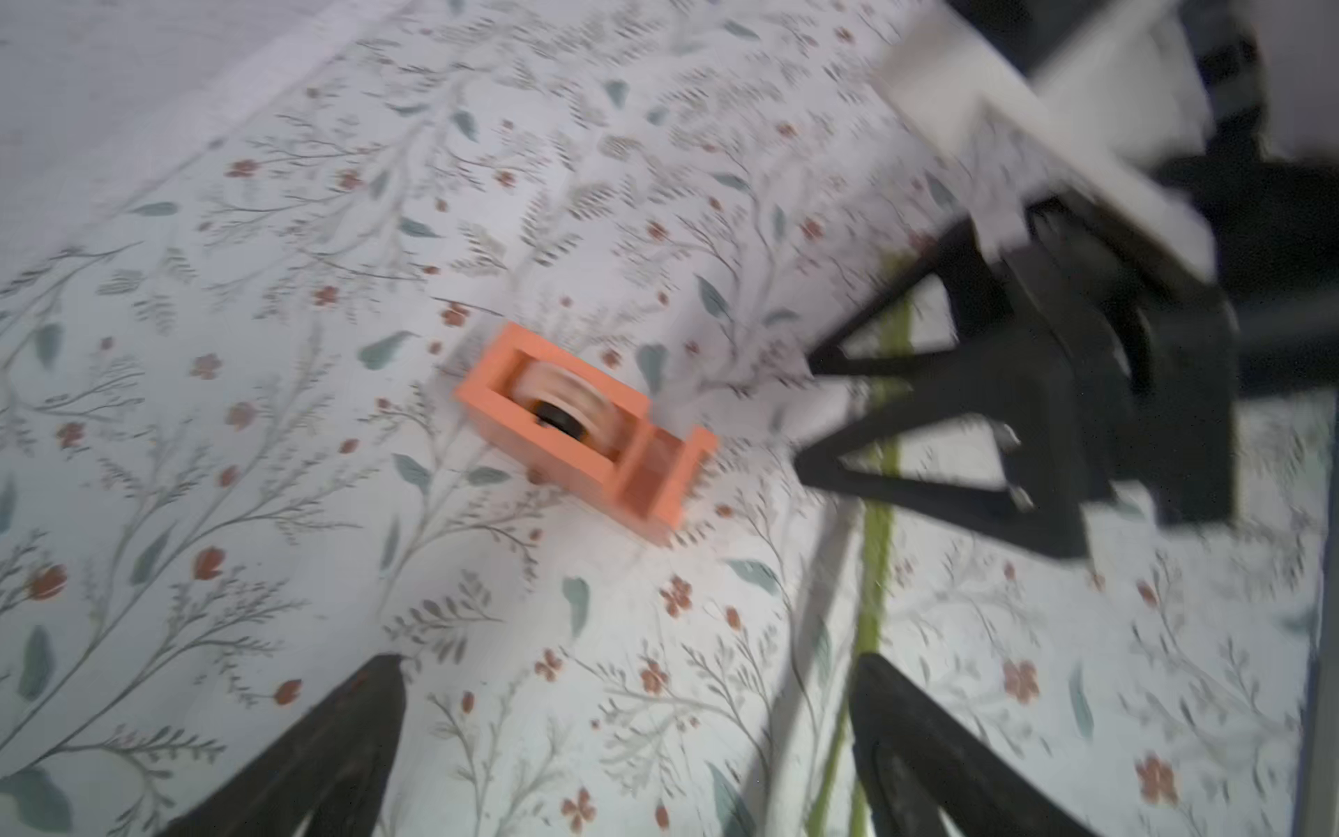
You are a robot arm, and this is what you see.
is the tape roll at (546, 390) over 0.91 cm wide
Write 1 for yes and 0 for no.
1

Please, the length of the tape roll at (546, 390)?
4.7 cm

